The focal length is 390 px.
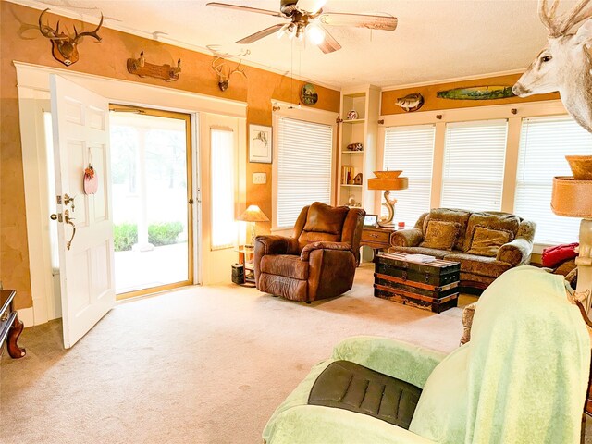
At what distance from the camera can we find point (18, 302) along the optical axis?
3279 millimetres

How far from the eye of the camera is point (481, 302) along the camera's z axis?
4.62ft

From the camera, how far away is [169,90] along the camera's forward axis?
160 inches

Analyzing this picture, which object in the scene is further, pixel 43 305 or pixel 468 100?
pixel 468 100

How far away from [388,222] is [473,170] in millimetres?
1336

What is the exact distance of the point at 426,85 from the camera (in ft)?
18.3

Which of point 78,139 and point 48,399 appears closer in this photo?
point 48,399

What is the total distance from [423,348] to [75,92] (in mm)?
2965

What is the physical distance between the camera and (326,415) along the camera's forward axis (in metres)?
1.17

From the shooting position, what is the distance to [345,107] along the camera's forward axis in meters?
6.24

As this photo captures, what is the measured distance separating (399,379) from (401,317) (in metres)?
2.12

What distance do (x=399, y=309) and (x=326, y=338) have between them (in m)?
1.09

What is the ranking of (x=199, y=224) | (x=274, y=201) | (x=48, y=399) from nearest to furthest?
(x=48, y=399) < (x=199, y=224) < (x=274, y=201)

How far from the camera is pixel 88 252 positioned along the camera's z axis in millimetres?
3219

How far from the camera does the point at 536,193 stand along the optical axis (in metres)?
4.83

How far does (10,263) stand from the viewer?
3.22m

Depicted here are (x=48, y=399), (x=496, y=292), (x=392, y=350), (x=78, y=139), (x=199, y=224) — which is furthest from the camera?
(x=199, y=224)

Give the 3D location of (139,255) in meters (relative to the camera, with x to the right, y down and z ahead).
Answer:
(-2.59, 0.56, 6.42)

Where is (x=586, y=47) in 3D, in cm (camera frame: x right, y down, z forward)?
(150, -90, 200)

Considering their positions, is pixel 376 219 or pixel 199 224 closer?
pixel 199 224

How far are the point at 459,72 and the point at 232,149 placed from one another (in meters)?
3.07

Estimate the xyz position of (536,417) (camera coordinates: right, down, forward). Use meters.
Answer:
(0.63, 0.51, 1.01)

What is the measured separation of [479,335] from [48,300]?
3.58 m
